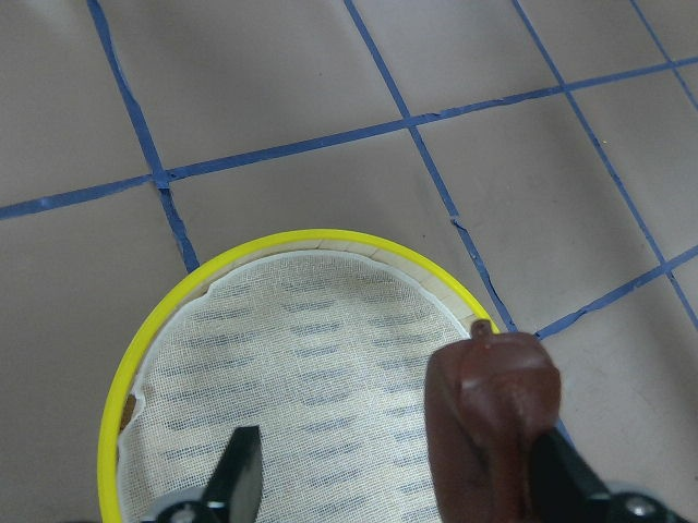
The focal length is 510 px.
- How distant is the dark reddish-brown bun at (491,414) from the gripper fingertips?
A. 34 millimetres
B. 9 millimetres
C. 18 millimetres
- A
